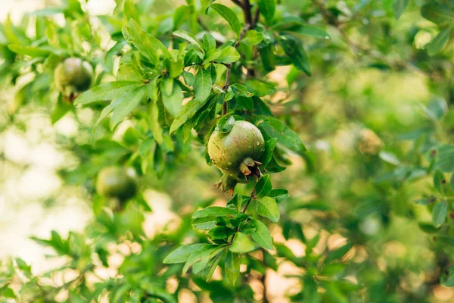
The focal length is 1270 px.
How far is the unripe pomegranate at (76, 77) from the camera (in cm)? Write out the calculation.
Opposite edges: (57, 88), (90, 64)
True span ≈ 4.2 cm
Span in pixels = √((90 − 57)² + (88 − 64)²) = 41 px
Depth = focal length × true span / span in pixels = 1270 × 4.2 / 41 = 130.1 cm
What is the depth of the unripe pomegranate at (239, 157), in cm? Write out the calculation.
Opposite edges: (233, 124), (232, 192)
True span ≈ 6.2 cm
Span in pixels = √((233 − 232)² + (192 − 124)²) = 68 px
Depth = focal length × true span / span in pixels = 1270 × 6.2 / 68 = 115.8 cm
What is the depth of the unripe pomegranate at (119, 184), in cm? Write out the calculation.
Opposite edges: (95, 184), (137, 184)
True span ≈ 4.7 cm
Span in pixels = 137 − 95 = 42 px
Depth = focal length × true span / span in pixels = 1270 × 4.7 / 42 = 142.1 cm
